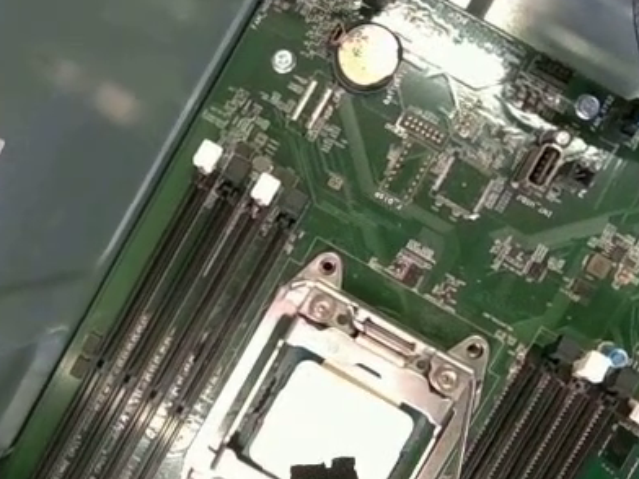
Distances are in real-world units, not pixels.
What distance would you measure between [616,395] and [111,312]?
0.16 meters

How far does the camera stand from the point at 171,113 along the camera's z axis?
0.648 feet

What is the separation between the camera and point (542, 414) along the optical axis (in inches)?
8.37

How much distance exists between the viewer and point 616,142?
0.709 ft

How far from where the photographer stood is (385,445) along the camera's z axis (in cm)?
20.8

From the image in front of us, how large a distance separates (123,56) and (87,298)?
9.8cm

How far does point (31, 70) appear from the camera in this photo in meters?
0.11

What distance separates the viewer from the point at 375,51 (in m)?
0.21

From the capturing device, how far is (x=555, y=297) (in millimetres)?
217

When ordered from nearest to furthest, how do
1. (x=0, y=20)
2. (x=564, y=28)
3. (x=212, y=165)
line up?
(x=0, y=20), (x=212, y=165), (x=564, y=28)

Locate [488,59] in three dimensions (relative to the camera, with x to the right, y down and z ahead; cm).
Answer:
(5.5, -5.9, 21.5)

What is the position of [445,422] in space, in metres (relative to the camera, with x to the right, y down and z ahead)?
(0.041, 0.060, 0.213)

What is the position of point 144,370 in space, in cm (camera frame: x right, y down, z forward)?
(-5.9, 4.4, 21.5)

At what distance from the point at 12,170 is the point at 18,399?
4.72 inches

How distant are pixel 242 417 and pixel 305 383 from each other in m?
0.02

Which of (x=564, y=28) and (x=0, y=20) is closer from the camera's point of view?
(x=0, y=20)

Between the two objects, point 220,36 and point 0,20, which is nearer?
point 0,20

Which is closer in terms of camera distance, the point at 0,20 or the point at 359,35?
the point at 0,20

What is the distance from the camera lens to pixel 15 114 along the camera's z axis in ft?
0.36

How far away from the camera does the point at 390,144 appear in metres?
0.21

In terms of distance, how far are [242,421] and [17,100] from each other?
13.6cm

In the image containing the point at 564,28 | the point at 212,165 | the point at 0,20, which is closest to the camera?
the point at 0,20

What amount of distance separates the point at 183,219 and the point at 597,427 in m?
0.15
